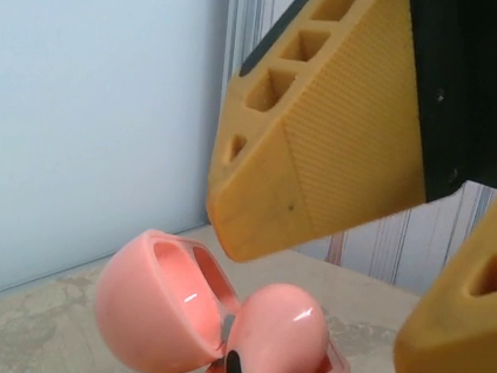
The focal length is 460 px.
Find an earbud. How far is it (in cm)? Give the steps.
Position in the image: (279, 338)
Edges: (229, 333), (328, 333)
Apparent size = 328 - 229 = 99 px
Real size ≈ 1.5 cm
Depth = focal length * real size / apparent size = 460 * 1.5 / 99 = 7.0 cm
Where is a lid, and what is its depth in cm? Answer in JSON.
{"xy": [163, 293], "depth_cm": 5.9}
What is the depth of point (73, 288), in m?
0.600
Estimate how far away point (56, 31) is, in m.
0.613
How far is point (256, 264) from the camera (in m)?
0.743
